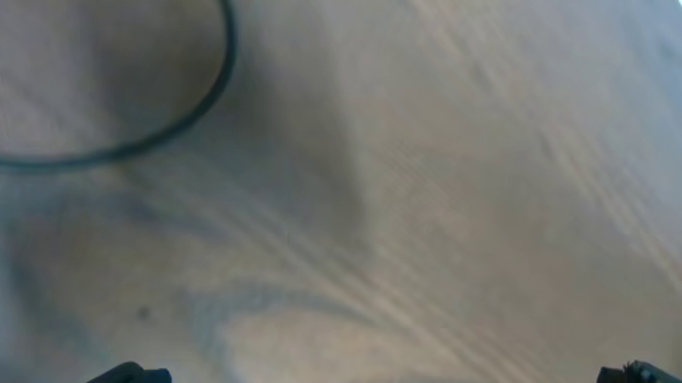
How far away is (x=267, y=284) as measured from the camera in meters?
0.228

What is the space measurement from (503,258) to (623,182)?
7.68 inches

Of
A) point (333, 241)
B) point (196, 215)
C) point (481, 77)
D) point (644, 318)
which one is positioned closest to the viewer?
point (196, 215)

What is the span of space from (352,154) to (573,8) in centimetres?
28.4

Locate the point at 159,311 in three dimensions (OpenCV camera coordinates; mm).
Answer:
(-74, 49, 201)

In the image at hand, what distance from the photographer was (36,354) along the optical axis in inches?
7.01

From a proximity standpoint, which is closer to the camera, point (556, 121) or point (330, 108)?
point (330, 108)

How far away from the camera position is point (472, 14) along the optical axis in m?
0.334

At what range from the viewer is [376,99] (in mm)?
278

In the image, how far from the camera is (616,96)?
43.8 cm

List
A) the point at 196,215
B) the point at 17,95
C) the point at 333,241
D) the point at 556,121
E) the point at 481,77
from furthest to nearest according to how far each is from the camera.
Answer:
the point at 556,121 > the point at 481,77 > the point at 333,241 > the point at 196,215 > the point at 17,95

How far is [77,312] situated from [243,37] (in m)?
0.140

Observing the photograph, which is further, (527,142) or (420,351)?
(527,142)

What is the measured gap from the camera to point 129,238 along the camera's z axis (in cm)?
20.0

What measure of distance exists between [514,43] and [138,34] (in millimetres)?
263

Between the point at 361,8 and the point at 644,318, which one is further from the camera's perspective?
the point at 644,318

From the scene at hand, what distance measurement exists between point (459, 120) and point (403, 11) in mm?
77

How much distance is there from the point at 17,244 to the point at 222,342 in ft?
0.282

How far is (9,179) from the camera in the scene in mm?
181

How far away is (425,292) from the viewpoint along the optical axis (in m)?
0.280

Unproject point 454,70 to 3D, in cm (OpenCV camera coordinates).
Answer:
(7.6, -8.0, 31.8)

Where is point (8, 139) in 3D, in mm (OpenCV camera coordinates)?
(-118, -18, 183)

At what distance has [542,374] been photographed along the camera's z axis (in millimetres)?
332
